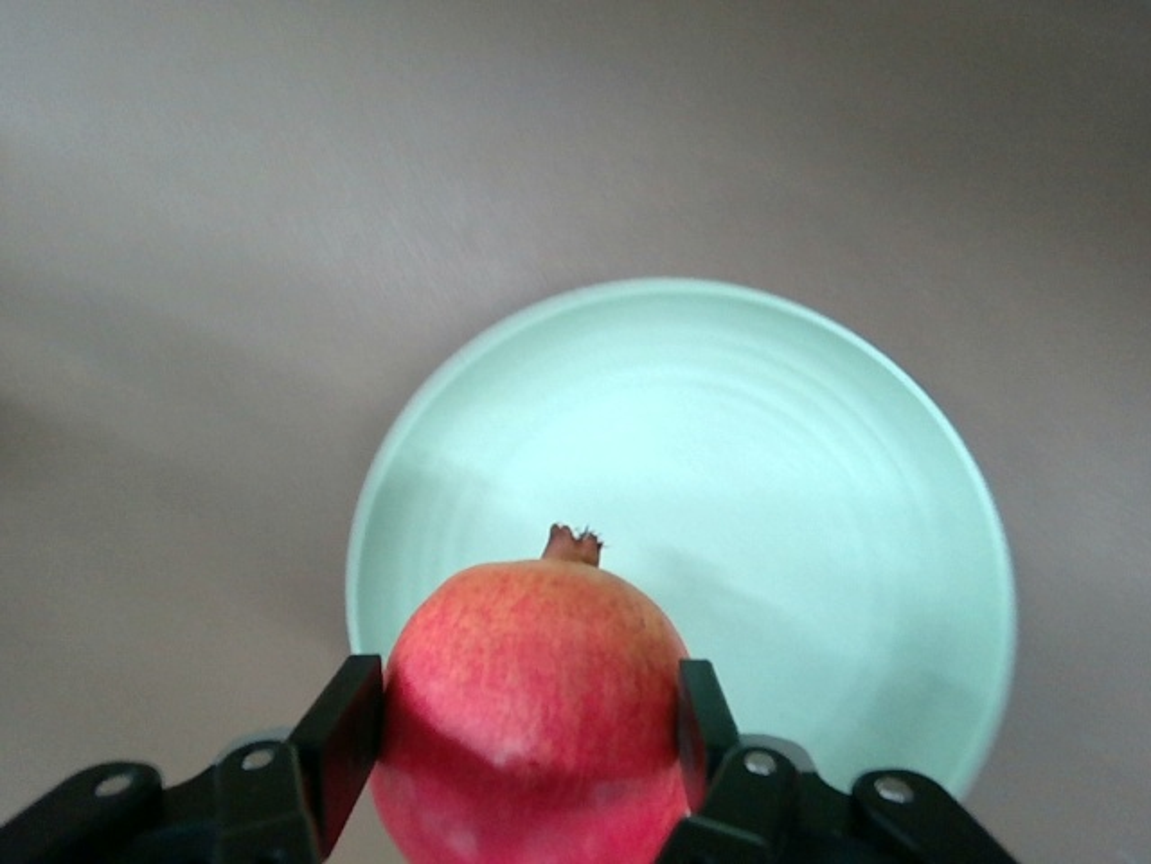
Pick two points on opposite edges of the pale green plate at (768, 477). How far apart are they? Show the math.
Actual size ≈ 22.0 cm
Edges: (395, 425), (1013, 599)
Apparent size = √((1013 − 395)² + (599 − 425)²) = 642 px
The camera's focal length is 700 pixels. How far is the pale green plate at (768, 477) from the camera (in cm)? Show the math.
Depth = focal length × actual size ÷ apparent size = 700 × 22.0 ÷ 642 = 24.0 cm
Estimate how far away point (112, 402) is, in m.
0.290
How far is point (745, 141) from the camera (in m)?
0.257
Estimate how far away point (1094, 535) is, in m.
0.248
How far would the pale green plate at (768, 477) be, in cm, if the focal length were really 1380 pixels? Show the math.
Depth = focal length × actual size ÷ apparent size = 1380 × 22.0 ÷ 642 = 47.3 cm
